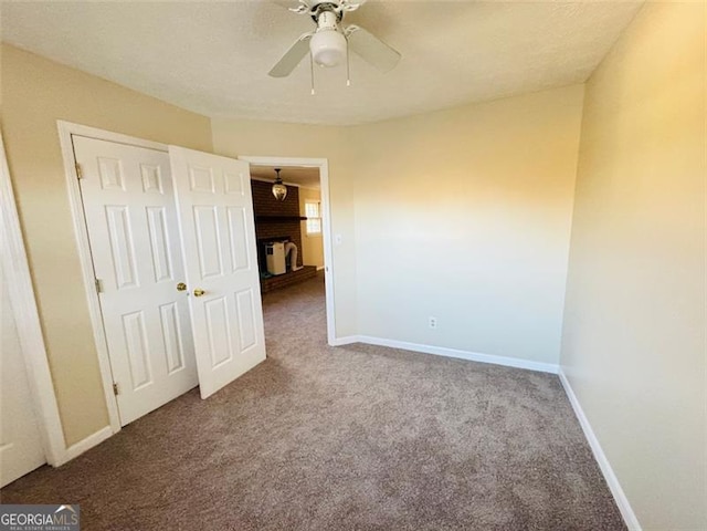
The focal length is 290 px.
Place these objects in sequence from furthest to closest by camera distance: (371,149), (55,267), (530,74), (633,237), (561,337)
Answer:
(371,149), (561,337), (530,74), (55,267), (633,237)

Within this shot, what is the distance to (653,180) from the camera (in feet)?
4.10

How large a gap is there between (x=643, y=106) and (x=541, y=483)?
193 cm

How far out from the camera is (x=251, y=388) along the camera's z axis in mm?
2492

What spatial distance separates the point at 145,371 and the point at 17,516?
34.5 inches

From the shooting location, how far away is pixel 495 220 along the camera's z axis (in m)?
2.58

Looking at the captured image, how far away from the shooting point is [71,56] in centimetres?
163

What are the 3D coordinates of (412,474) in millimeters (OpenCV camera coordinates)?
(329, 1158, 1617)

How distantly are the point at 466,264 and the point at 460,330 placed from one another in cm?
66

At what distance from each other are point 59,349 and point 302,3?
2252 millimetres

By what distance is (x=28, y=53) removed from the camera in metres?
1.56

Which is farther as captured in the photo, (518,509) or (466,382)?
(466,382)

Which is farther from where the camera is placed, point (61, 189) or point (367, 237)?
point (367, 237)

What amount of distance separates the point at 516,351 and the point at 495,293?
1.86 ft

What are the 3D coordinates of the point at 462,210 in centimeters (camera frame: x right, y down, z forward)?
(101, -51, 269)

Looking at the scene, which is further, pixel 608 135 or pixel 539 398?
pixel 539 398

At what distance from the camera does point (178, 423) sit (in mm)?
2088

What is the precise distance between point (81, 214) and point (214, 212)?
82cm

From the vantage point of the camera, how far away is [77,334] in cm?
180

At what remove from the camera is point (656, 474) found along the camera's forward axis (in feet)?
3.75

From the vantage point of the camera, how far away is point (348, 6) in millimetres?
1137

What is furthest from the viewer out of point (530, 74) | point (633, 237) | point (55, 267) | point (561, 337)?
point (561, 337)

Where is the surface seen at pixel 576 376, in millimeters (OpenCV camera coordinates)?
(1606, 801, 2098)
